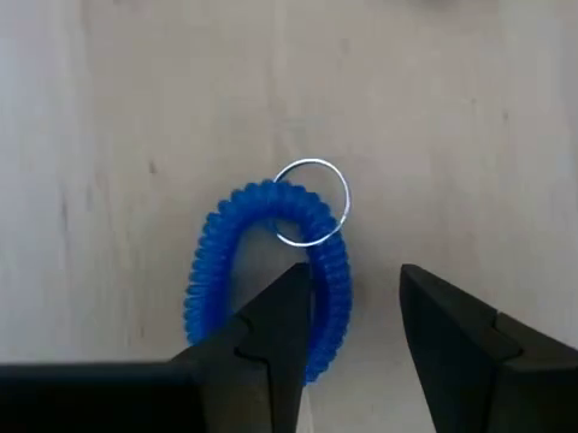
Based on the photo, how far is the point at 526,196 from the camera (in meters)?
0.12

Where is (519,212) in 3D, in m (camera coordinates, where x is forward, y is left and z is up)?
(0.115, -0.072, 0.001)

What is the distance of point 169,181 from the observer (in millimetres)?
111

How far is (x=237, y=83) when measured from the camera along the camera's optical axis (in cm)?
11.2

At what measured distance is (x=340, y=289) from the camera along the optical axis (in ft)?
0.35

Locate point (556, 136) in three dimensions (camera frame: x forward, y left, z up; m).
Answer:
(0.116, -0.084, 0.025)

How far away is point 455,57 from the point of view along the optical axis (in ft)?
0.38

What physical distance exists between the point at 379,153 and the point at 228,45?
0.05 meters

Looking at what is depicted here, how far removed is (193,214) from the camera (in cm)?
11.2

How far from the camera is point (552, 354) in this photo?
0.190 feet

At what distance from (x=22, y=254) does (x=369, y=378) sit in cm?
10.1

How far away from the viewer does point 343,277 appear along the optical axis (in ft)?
0.35

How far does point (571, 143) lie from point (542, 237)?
3.1cm

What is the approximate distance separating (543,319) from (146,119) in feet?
0.43

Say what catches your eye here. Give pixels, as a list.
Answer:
- small metal split ring [312,201]
